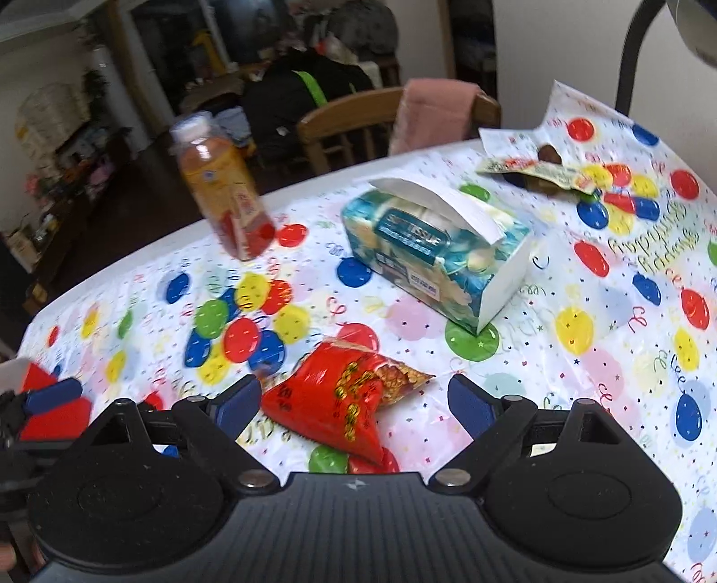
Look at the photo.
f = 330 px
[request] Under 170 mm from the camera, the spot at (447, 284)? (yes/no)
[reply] no
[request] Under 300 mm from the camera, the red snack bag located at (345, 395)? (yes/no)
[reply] yes
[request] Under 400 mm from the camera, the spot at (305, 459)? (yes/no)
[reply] yes
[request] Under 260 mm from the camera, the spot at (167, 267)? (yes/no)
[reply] no
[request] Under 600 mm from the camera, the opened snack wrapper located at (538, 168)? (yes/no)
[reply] yes
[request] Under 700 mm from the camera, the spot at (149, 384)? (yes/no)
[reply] yes
